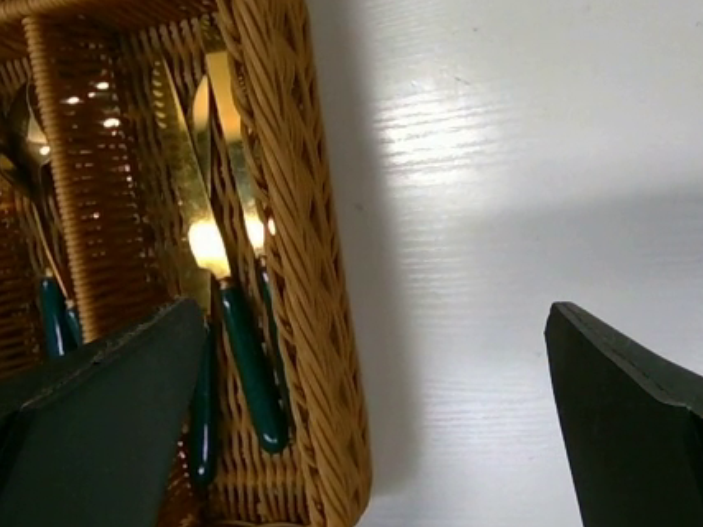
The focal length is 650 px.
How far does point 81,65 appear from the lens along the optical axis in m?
0.286

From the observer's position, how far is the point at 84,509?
0.328ft

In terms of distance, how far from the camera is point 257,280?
30.9cm

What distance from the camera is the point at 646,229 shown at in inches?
9.94

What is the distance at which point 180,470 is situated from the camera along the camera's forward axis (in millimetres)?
327

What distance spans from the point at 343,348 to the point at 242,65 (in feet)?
0.421

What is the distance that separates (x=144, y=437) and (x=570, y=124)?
0.667 feet

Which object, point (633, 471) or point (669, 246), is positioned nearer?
point (633, 471)

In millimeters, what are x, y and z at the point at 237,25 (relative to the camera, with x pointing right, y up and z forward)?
(-40, 85, 230)

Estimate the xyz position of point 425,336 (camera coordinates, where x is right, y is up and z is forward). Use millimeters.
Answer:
(34, -33, 295)

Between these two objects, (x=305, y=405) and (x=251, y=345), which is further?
(x=251, y=345)

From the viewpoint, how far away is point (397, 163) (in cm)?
28.3

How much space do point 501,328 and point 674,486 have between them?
204mm

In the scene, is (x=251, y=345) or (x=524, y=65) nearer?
(x=524, y=65)

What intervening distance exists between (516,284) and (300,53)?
0.443ft

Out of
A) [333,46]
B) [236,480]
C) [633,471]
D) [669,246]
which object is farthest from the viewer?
[236,480]

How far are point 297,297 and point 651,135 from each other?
0.497 feet

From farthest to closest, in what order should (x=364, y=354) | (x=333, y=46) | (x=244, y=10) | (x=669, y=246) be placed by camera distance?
(x=364, y=354)
(x=333, y=46)
(x=669, y=246)
(x=244, y=10)

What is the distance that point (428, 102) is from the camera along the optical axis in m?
0.273

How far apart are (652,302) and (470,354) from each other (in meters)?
0.081

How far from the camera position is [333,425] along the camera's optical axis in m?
0.254

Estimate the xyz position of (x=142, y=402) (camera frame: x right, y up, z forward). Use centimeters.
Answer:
(-3.7, -2.5, 12.0)

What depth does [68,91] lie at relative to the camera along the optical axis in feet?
0.912
